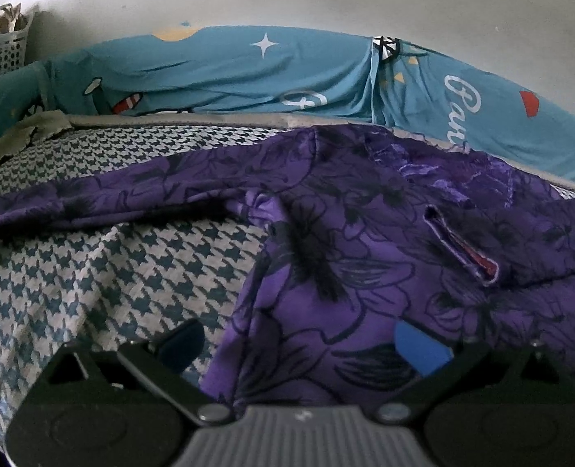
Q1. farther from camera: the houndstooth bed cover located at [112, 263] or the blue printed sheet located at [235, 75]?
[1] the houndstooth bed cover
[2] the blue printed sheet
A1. 2

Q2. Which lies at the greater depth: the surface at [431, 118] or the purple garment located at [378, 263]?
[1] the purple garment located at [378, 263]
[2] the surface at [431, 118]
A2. 2

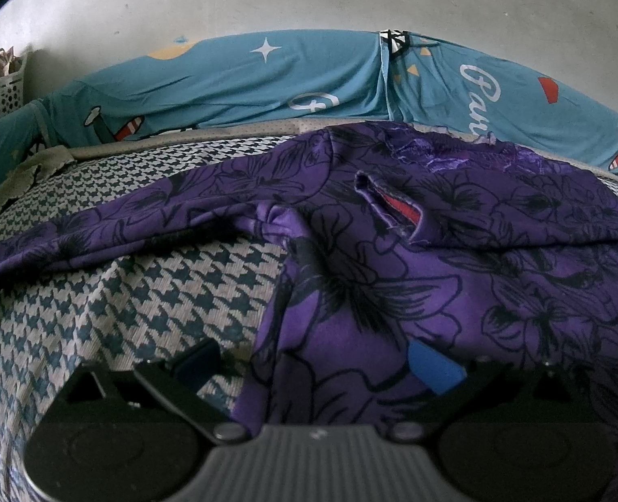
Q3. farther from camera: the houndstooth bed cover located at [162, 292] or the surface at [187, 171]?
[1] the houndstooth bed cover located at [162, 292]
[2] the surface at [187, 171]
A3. 2

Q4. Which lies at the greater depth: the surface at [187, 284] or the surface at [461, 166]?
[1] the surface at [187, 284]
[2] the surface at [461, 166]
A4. 2

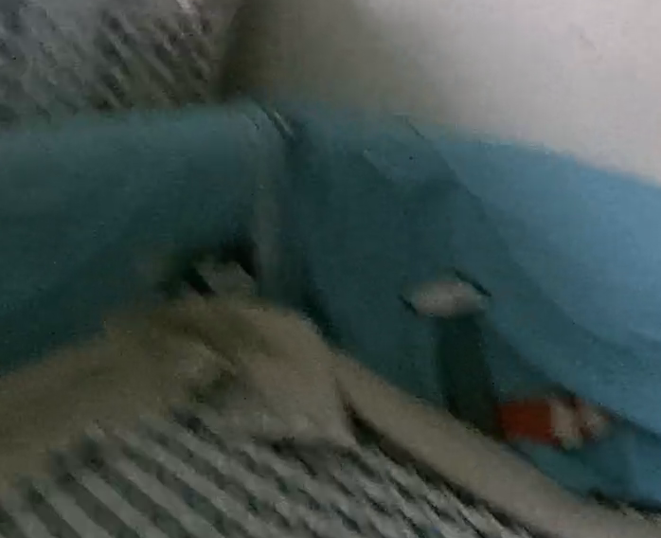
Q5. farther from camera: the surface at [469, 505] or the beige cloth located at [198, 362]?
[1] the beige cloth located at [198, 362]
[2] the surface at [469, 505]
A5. 1

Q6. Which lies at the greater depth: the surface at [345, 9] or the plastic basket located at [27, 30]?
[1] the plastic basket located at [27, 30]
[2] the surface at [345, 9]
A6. 2

